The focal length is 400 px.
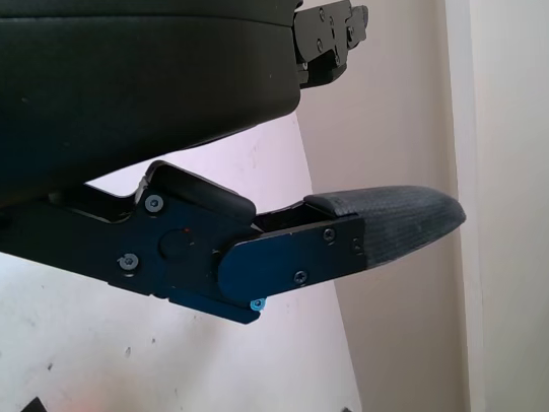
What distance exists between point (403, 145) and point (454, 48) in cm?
14.2

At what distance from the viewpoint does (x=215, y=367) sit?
1.031 ft

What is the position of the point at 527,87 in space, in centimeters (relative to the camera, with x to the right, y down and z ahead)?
(33.3, -15.6, 52.3)

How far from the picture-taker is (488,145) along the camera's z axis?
567 millimetres

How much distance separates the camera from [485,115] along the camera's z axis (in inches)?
21.54

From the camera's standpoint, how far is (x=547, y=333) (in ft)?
2.341

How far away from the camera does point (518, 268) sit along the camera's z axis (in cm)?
65.7

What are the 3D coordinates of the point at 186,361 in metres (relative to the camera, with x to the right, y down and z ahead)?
(-0.062, 0.109, 0.278)

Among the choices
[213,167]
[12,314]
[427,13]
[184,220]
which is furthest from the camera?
[427,13]

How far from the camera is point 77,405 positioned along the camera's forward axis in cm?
19.3

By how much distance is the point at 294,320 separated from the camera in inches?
19.39

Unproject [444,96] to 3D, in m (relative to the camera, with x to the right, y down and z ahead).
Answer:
(0.222, -0.143, 0.518)

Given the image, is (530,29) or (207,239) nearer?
(207,239)

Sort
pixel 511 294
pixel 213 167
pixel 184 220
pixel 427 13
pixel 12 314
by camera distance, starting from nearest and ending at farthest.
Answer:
pixel 184 220 < pixel 12 314 < pixel 213 167 < pixel 427 13 < pixel 511 294

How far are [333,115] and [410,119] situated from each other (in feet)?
0.342

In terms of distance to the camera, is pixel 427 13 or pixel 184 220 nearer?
pixel 184 220

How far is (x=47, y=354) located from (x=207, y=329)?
5.46 inches

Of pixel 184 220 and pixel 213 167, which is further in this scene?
pixel 213 167

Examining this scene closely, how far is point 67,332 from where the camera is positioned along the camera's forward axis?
0.191 m

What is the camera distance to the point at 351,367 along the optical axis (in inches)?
30.14

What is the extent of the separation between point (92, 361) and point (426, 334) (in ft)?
2.122

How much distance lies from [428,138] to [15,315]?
521 mm

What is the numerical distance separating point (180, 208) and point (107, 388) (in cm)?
17.7
